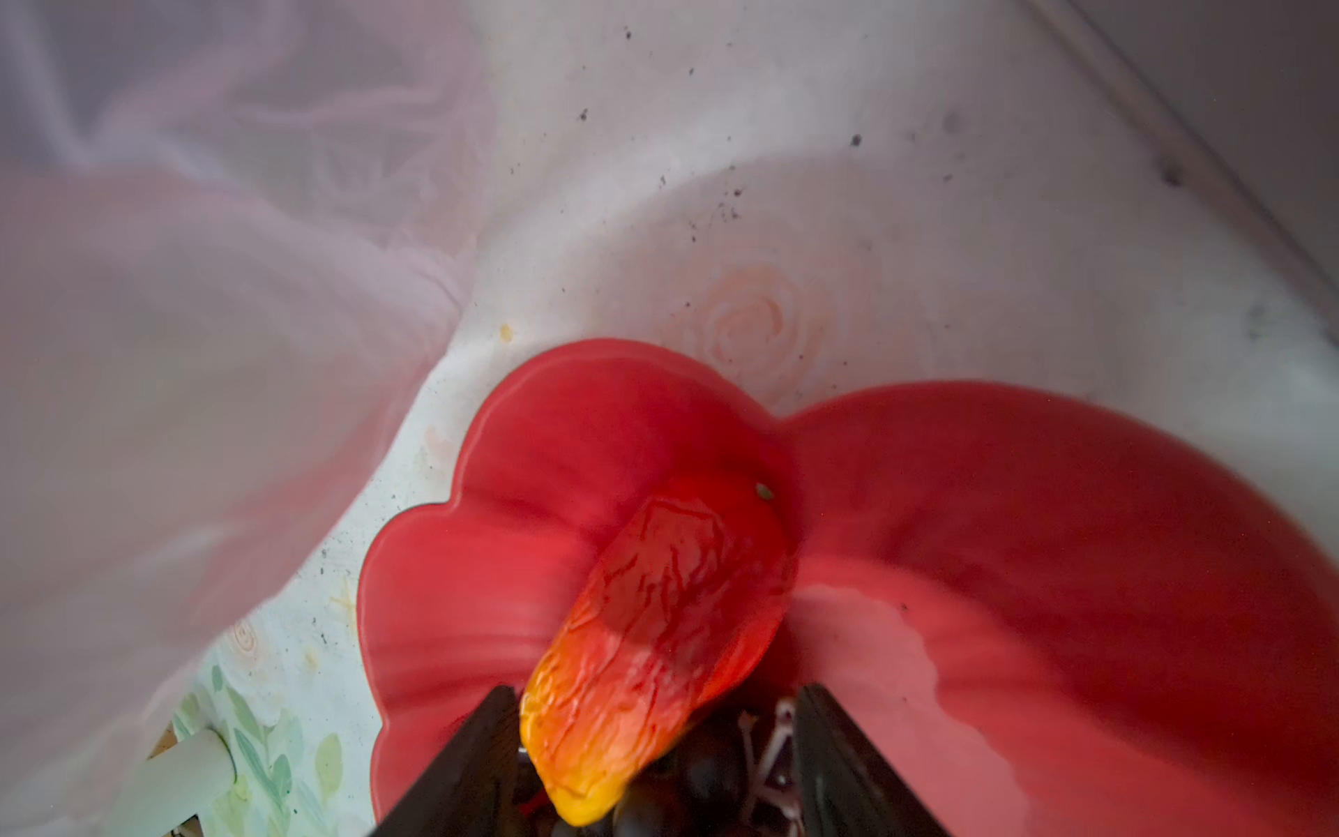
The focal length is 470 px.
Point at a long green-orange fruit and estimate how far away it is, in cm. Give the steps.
Position in the image: (667, 632)
Edges: (585, 586), (717, 698)
Size in pixels = √((717 - 585)² + (698 - 586)²) = 173 px
Actual size ≈ 3.8 cm
Distance from the camera = focal length × actual size / size in pixels = 470 × 3.8 / 173 = 10.3 cm
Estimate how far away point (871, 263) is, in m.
0.112
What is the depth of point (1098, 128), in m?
0.091
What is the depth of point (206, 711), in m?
0.364
